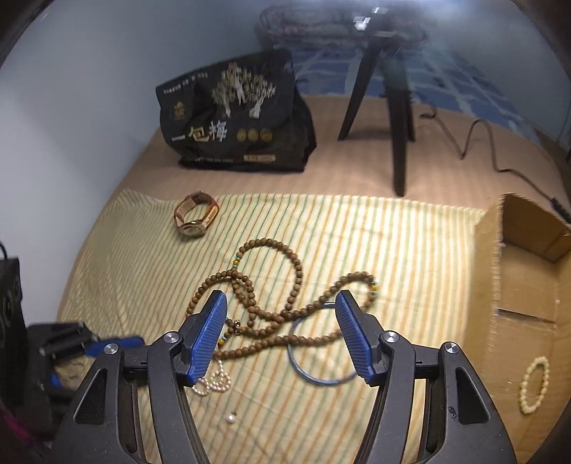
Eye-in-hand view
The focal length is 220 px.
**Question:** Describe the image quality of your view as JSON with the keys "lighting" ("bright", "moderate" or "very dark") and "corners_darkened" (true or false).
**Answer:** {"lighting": "moderate", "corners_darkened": true}

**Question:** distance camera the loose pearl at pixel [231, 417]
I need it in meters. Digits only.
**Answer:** 0.138

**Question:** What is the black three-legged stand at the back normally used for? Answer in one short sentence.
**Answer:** It is normally used to hold a camera or similar device steady.

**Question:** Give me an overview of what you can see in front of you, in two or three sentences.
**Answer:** My two blue-tipped fingers are open over a striped cloth where a long string of brown beads lies in loops, with a blue ring and some small white beads nearby. Behind the cloth are a watch-like band, a black packet with a tree design and a black tripod. On the right is an open cardboard box with a pale beaded loop inside.

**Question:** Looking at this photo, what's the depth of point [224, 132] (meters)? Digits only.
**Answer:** 0.266

